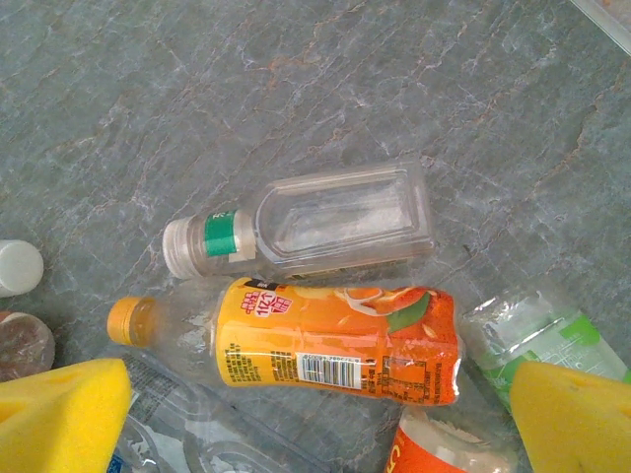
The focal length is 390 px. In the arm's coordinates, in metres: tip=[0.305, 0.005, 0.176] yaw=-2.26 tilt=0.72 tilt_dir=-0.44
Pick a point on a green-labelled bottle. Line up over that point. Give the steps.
Green-labelled bottle: pixel (537, 329)
Where the gripper would land: (362, 353)
Gap right in the image ≈ 0.083 m
Gap up in the image ≈ 0.011 m
Image right, in the arm's axes = (cos(yaw), sin(yaw)) = (cos(-2.26), sin(-2.26)) = (-0.636, -0.772)
Image up, in the arm's axes = (-sin(yaw), cos(yaw)) = (0.772, -0.636)
Move = gap right × image right + gap up × image up = 0.083 × (-0.636, -0.772) + 0.011 × (0.772, -0.636) = (-0.044, -0.071) m
Goal = tip + move = (0.305, 0.005) + (-0.044, -0.071) = (0.261, -0.066) m
Distance to move = √((-0.044)² + (-0.071)²) = 0.084 m
Already lined up (within 0.02 m)? 0.084 ≥ 0.02, so no
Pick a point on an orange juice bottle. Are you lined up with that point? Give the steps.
Orange juice bottle: pixel (335, 339)
Where the gripper would land: (362, 353)
Gap right in the image ≈ -0.014 m
Gap up in the image ≈ 0.007 m
Image right, in the arm's axes = (cos(yaw), sin(yaw)) = (cos(-2.26), sin(-2.26)) = (-0.636, -0.772)
Image up, in the arm's axes = (-sin(yaw), cos(yaw)) = (0.772, -0.636)
Move = gap right × image right + gap up × image up = -0.014 × (-0.636, -0.772) + 0.007 × (0.772, -0.636) = (0.014, 0.006) m
Goal = tip + move = (0.305, 0.005) + (0.014, 0.006) = (0.319, 0.011) m
Distance to move = √(0.014² + 0.006²) = 0.015 m
Lined up (within 0.02 m)? 0.015 < 0.02, so yes
